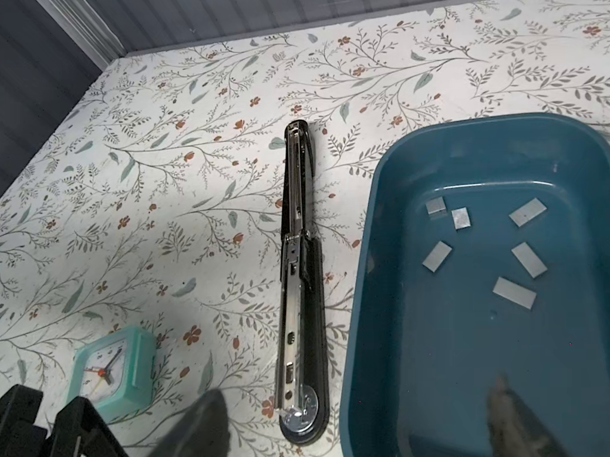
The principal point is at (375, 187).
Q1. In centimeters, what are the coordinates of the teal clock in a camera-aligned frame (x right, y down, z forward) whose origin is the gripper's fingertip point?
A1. (-20.1, 9.5, 23.4)

